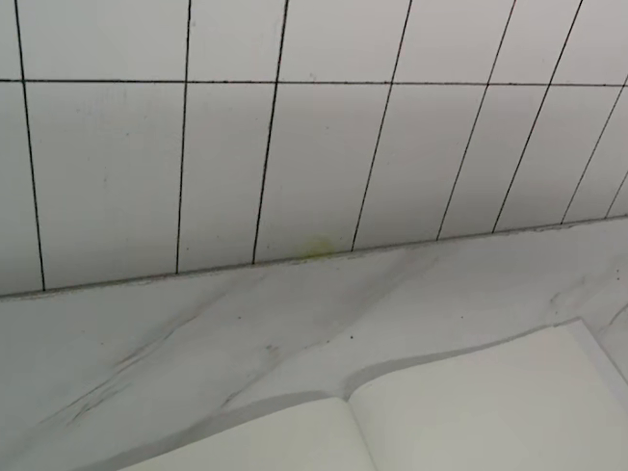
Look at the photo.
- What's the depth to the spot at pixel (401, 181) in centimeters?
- 50.9 centimetres
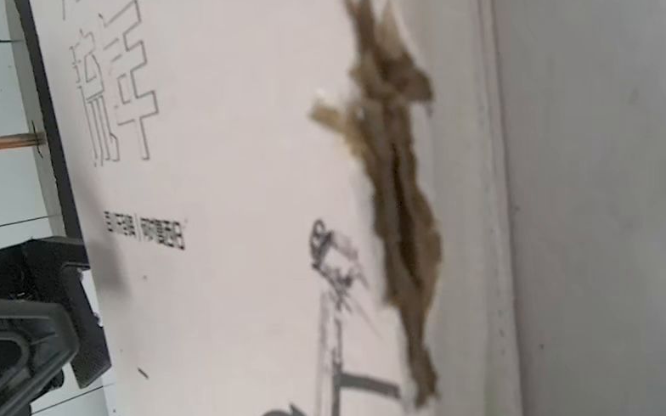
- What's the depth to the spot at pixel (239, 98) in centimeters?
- 9.8 centimetres
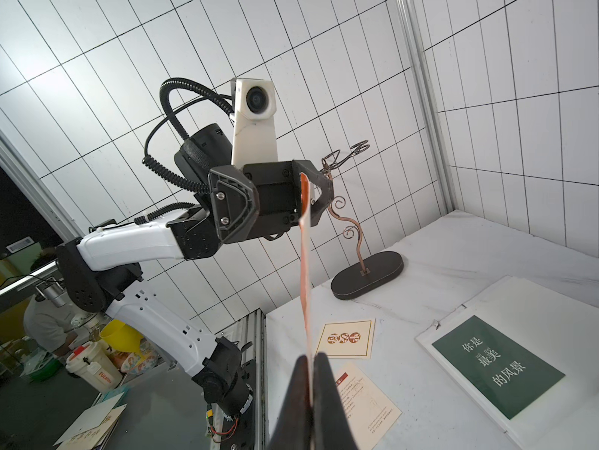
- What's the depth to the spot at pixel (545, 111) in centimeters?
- 45.4 centimetres
